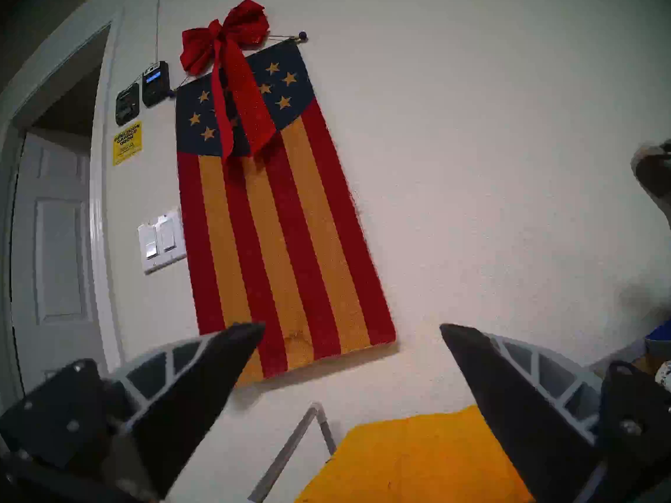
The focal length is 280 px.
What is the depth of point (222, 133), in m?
0.556
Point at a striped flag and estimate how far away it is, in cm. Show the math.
Pixel: (275, 241)
Edge pixels: (185, 241), (348, 188)
Apparent size = sqrt((348 - 185)^2 + (241 - 188)^2) = 171 px
Physical size: about 33.3 cm
Distance = focal length * physical size / apparent size = 280 * 33.3 / 171 = 54.5 cm
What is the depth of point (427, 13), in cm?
59.9
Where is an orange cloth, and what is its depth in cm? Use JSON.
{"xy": [431, 477], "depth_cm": 19.9}
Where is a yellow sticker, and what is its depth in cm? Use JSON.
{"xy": [126, 143], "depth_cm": 64.5}
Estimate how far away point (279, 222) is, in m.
0.534
